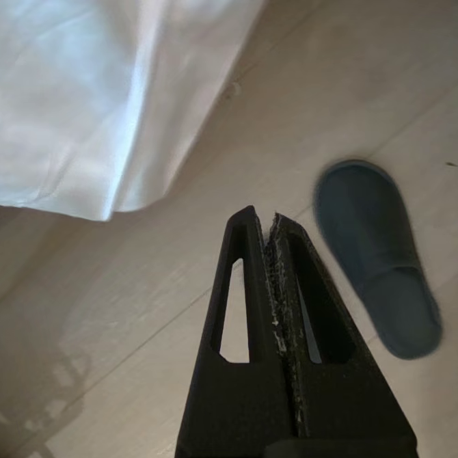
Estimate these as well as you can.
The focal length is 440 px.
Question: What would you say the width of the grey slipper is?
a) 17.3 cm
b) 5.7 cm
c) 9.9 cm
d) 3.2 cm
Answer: c

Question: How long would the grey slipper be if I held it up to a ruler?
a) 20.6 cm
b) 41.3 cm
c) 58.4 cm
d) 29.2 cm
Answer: d

